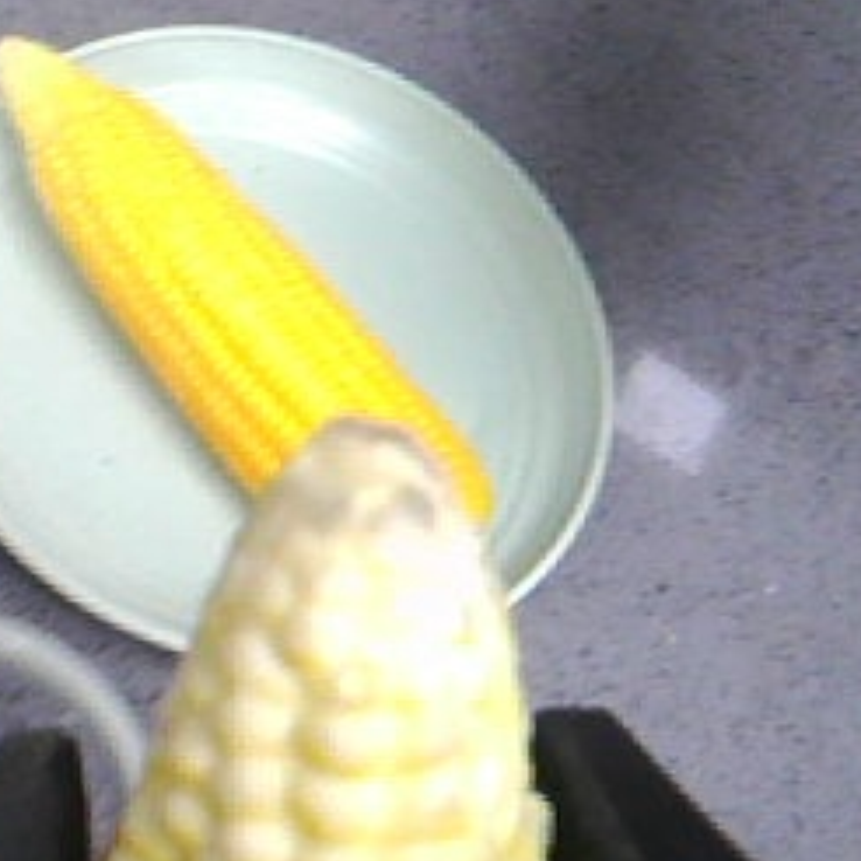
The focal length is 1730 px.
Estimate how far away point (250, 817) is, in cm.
9.2
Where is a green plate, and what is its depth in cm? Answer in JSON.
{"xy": [54, 432], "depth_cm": 44.0}
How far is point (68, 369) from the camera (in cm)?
45.0
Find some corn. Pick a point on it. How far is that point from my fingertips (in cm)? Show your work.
Where the fingertips would meet: at (305, 823), depth ~ 12.0 cm
Corn: at (225, 309), depth ~ 42.8 cm
Ahead = object depth - fingertip depth = 42.8 - 12.0 = 30.8 cm
Right of the fingertips ~ -1.9 cm
Down from the fingertips ~ -5.0 cm
Straight-line distance = sqrt(ahead**2 + right**2 + down**2) = sqrt(30.8**2 + (-1.9)**2 + (-5.0)**2) = 31.3 cm
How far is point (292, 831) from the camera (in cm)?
9.1
